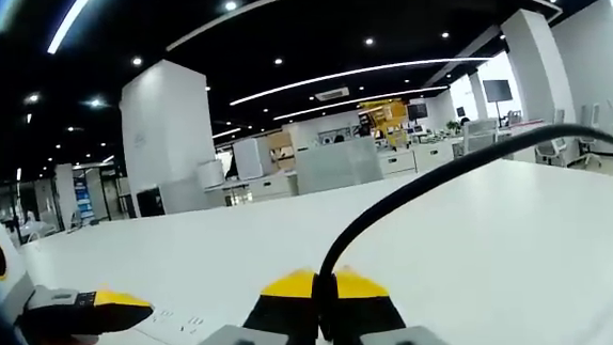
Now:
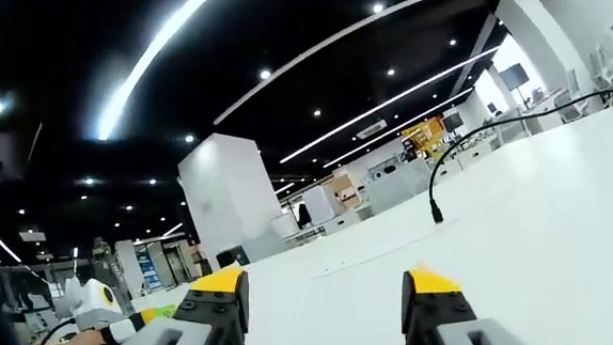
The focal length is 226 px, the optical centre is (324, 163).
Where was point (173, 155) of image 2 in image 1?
[118, 77]
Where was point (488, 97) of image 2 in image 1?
[460, 101]
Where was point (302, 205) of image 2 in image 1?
[233, 156]
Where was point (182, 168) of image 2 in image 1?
[124, 92]
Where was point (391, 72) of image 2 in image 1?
[370, 41]
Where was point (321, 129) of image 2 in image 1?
[280, 79]
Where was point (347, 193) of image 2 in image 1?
[286, 152]
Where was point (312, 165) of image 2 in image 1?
[262, 114]
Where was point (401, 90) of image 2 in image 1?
[374, 63]
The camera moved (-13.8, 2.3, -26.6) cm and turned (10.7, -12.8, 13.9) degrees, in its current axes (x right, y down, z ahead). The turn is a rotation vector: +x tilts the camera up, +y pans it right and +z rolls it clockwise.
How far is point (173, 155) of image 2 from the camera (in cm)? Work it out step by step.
Same point in image 1: (118, 77)
Lens distortion: too large to triangulate
Estimated depth ≈ 343.5 cm
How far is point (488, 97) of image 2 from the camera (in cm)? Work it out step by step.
Same point in image 1: (460, 101)
Lens distortion: too large to triangulate
Estimated depth ≈ 494.0 cm
